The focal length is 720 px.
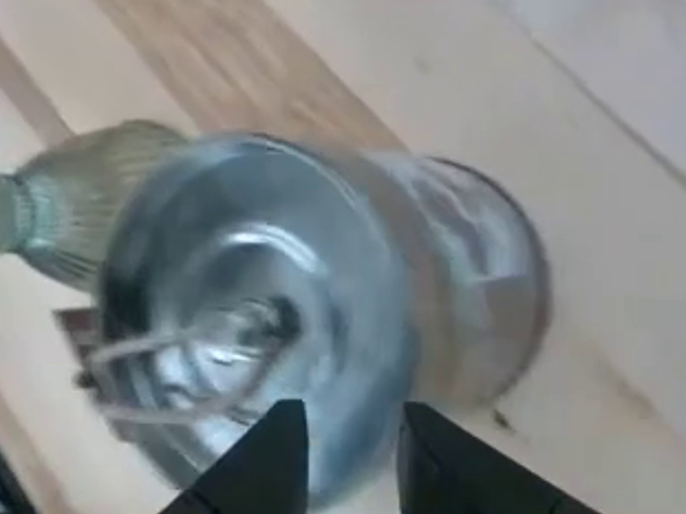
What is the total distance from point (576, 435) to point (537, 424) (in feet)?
0.034

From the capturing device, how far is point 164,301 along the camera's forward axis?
14.3 centimetres

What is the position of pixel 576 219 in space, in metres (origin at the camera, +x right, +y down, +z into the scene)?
(0.058, -0.009, 0.186)

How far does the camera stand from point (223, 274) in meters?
0.138

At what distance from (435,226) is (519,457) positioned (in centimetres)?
8.6

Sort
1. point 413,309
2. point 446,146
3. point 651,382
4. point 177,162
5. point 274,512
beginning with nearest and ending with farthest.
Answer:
point 274,512 → point 413,309 → point 177,162 → point 651,382 → point 446,146

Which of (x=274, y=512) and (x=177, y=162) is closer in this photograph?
(x=274, y=512)

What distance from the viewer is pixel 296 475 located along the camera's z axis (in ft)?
0.274

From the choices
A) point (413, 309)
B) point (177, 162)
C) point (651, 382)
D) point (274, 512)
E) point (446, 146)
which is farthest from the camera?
point (446, 146)

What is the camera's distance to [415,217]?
137 millimetres

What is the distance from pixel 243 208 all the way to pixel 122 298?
3.4 centimetres

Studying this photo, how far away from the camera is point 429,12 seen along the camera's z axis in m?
0.203

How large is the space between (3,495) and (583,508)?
30.7cm

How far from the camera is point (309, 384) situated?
0.128m

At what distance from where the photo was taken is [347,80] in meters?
0.216

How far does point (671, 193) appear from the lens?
17.6cm

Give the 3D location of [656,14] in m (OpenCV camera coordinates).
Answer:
(0.072, -0.056, 0.176)

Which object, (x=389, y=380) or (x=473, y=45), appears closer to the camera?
(x=389, y=380)

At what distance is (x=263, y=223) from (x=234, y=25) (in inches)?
4.85

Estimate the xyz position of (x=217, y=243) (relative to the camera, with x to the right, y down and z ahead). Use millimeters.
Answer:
(-25, -2, 139)

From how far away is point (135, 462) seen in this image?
26.7 centimetres

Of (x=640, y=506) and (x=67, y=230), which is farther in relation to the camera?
(x=67, y=230)
